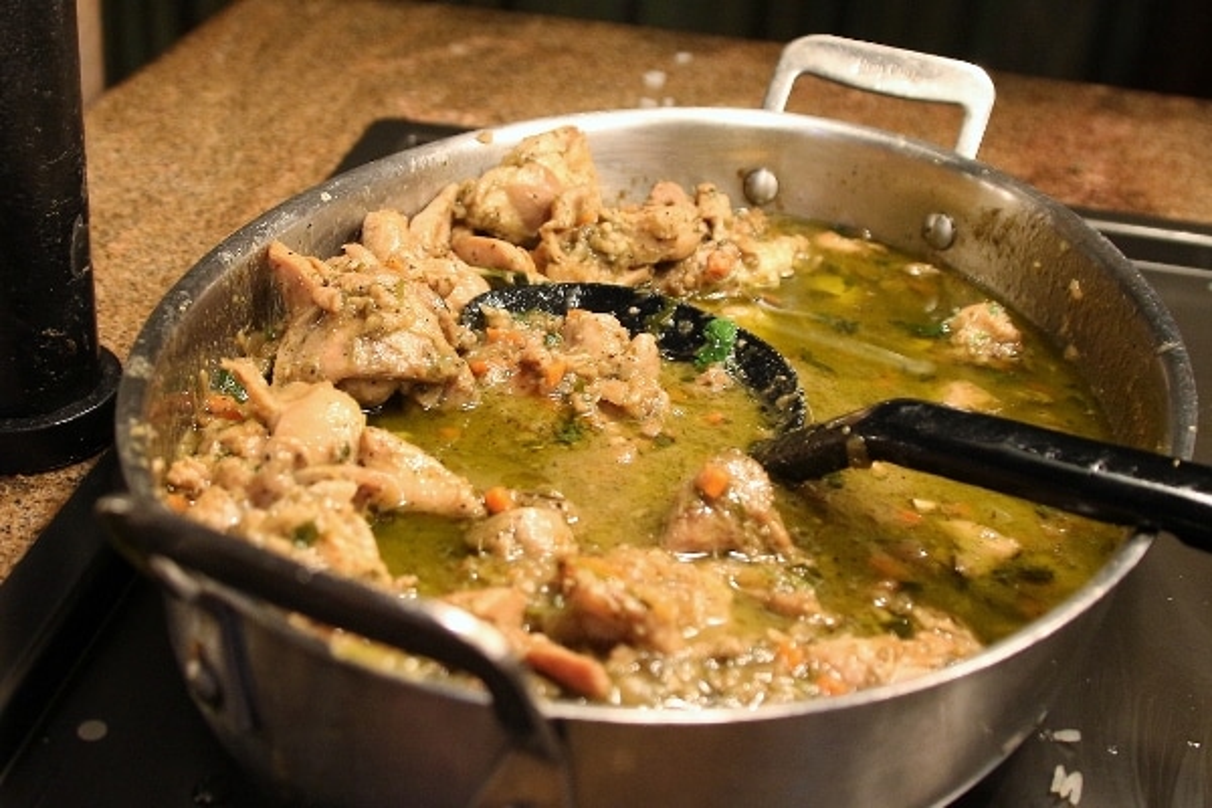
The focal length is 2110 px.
direct distance the chicken piece near (x=576, y=366)–the cooked chicken chunk near (x=366, y=332): 7.4 cm
